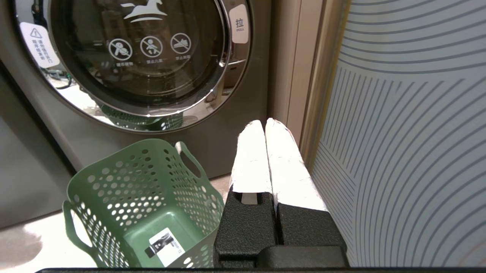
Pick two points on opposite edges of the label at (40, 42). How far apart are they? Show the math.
Physical span ≈ 5.0 cm
Edge pixels: (28, 48), (49, 39)
Span in pixels = √((49 - 28)² + (48 - 39)²) = 23 px
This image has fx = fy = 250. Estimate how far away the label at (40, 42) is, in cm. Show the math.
Depth = focal length · physical span / span in pixels = 250 · 5.0 / 23 = 54.3 cm
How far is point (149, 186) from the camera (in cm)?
79.4
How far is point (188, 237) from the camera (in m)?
0.794
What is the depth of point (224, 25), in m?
0.635
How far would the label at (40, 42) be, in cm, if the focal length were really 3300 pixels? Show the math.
Depth = focal length · physical span / span in pixels = 3300 · 5.0 / 23 = 717.4 cm
